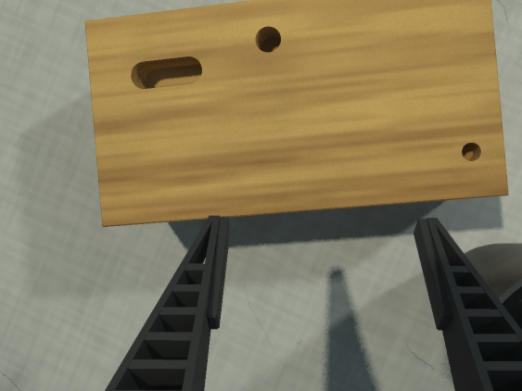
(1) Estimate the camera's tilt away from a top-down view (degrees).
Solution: 10
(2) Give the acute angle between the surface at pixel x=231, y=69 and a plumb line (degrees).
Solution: 90
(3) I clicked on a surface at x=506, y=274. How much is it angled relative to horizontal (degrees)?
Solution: 90
